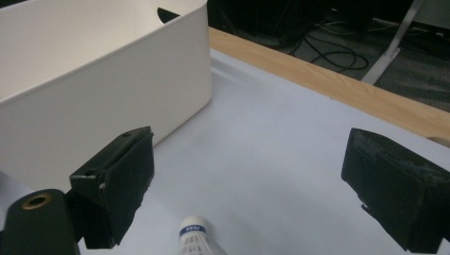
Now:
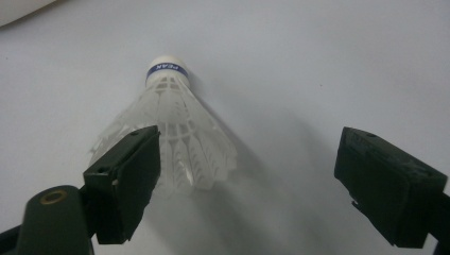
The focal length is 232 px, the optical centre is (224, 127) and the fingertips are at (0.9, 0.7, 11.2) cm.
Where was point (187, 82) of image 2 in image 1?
[205, 236]
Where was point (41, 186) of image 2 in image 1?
out of view
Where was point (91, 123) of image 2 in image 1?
out of view
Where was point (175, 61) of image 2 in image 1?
[197, 220]
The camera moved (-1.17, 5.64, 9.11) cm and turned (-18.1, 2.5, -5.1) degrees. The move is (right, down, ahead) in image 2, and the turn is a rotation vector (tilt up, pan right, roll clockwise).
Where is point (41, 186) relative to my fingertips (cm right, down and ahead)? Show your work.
In image 1: out of view, so can't triangulate
Estimated depth ≈ 12.7 cm
Right of the camera = (x − centre x) × depth / focal length = (41 − 224) × 12.7 / 232 = -10.0 cm
Down from the camera = (y − centre y) × depth / focal length = (186 − 127) × 12.7 / 232 = 3.2 cm
From the fingertips = (right, down, depth) − fingertips = (-10.0, 3.2, 12.7) − (0.9, 0.7, 11.2) = (-10.9, 2.5, 1.5) cm
Between the fingers? no
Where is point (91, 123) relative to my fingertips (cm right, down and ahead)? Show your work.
In image 1: out of view, so can't triangulate
Estimated depth ≈ 14.4 cm
Right of the camera = (x − centre x) × depth / focal length = (91 − 224) × 14.4 / 232 = -8.3 cm
Down from the camera = (y − centre y) × depth / focal length = (123 − 127) × 14.4 / 232 = -0.2 cm
From the fingertips = (right, down, depth) − fingertips = (-8.3, -0.2, 14.4) − (0.9, 0.7, 11.2) = (-9.2, -0.9, 3.2) cm
Between the fingers? no
